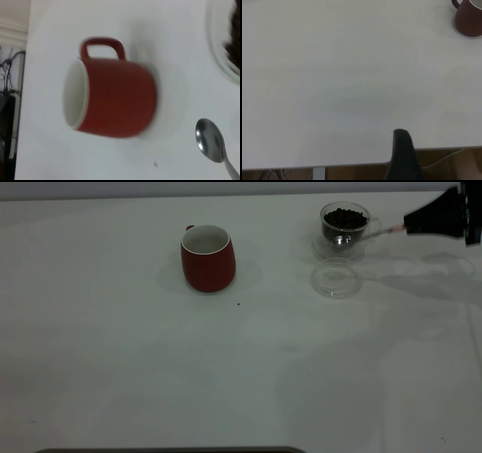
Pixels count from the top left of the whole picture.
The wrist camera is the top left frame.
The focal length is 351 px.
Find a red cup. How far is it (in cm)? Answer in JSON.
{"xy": [111, 95], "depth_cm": 36.6}
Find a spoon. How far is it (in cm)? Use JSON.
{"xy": [210, 140], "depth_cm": 20.1}
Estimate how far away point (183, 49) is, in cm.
36.6
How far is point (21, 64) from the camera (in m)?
1.402
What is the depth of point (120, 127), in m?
0.389
